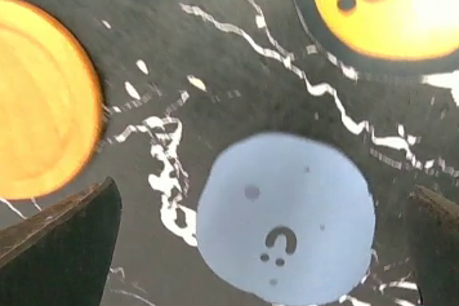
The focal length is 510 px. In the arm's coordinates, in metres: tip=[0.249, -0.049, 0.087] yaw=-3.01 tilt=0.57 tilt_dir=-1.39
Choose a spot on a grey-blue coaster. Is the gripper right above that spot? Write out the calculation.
Grey-blue coaster: pixel (284, 208)
Going straight down, the gripper lands at: (267, 129)
Error right in the image ≈ 0.008 m
Error up in the image ≈ -0.037 m
Image right, in the arm's axes = (cos(yaw), sin(yaw)) = (cos(-3.01), sin(-3.01)) = (-0.991, -0.131)
Image up, in the arm's axes = (-sin(yaw), cos(yaw)) = (0.131, -0.991)
Move = error right × image right + error up × image up = 0.008 × (-0.991, -0.131) + (-0.037) × (0.131, -0.991) = (-0.013, 0.036) m
New position = tip + move = (0.249, -0.049) + (-0.013, 0.036) = (0.236, -0.013) m
Length of the move = √((-0.013)² + 0.036²) = 0.038 m
Lined up (within 0.02 m)? 0.038 ≥ 0.02, so no
